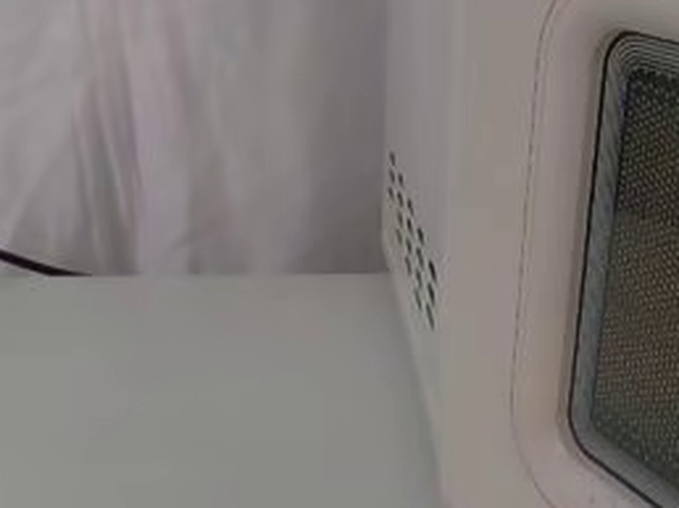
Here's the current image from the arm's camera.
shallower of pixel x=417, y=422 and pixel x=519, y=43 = pixel x=519, y=43
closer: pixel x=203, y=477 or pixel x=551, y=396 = pixel x=551, y=396
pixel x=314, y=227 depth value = 0.705 m
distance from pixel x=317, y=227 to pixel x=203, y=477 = 0.300 m
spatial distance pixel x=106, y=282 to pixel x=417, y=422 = 0.240 m
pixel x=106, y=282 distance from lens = 0.627 m
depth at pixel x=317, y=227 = 0.705 m
